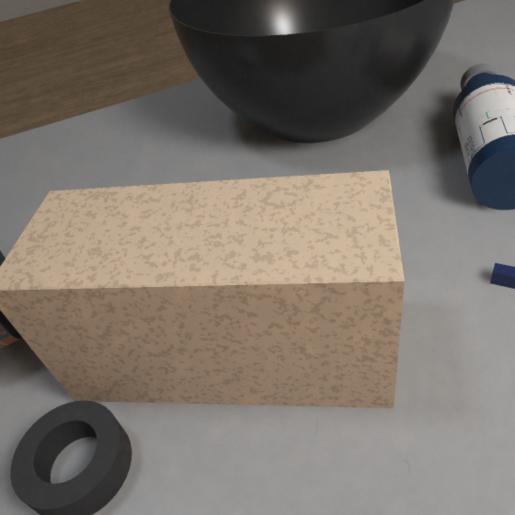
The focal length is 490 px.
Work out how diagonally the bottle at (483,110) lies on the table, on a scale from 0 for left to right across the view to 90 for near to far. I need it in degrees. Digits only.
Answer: 81
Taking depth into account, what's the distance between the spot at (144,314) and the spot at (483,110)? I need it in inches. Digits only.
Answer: 11
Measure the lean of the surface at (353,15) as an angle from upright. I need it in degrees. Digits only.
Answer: 27
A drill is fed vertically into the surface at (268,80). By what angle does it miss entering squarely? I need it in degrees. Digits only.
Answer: 78
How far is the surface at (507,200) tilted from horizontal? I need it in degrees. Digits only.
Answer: 90
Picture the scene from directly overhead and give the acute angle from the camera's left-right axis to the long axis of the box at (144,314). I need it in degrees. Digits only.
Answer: 6
